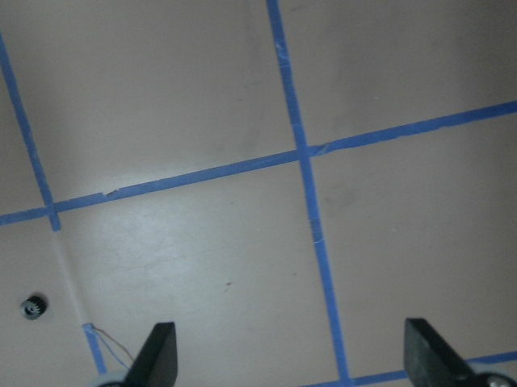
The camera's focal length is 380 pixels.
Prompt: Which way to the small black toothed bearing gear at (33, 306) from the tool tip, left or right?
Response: left

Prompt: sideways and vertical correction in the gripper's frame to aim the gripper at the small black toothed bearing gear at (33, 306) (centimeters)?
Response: left 23.9 centimeters; down 7.9 centimeters

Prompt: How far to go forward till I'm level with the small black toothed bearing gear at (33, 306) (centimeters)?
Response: 20.6 centimeters

